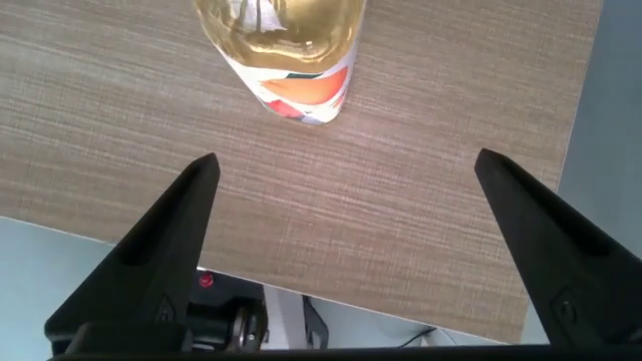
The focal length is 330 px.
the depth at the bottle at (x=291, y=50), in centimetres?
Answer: 10.9 cm
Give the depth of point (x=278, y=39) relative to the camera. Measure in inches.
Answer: 4.2 in
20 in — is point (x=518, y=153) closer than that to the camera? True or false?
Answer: True
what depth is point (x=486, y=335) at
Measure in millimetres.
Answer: 234 mm
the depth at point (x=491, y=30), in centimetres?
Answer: 24.0 cm
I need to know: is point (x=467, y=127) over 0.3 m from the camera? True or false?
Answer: False
